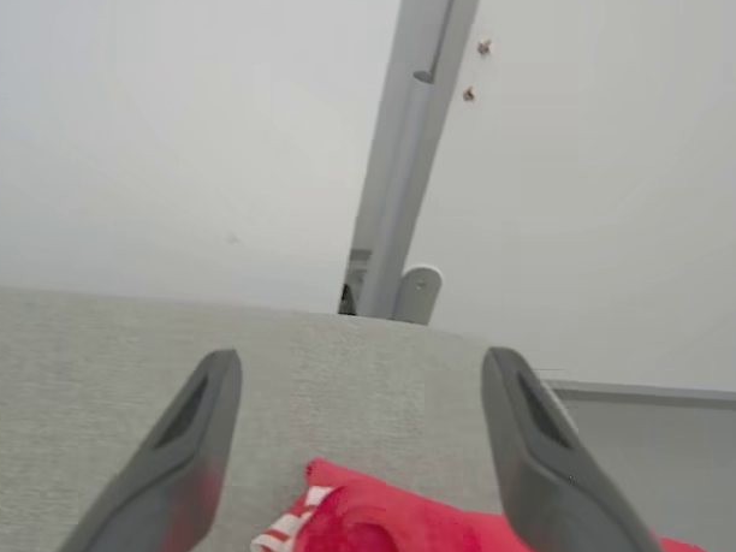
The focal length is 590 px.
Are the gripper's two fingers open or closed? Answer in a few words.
Open, spread apart

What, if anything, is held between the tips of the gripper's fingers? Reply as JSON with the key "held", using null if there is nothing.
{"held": null}

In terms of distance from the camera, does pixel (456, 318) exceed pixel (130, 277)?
Yes.

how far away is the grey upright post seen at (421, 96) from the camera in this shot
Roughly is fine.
It's about 51cm away.

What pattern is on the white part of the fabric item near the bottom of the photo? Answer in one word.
Stripes

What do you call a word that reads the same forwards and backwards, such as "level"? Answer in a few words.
A palindrome

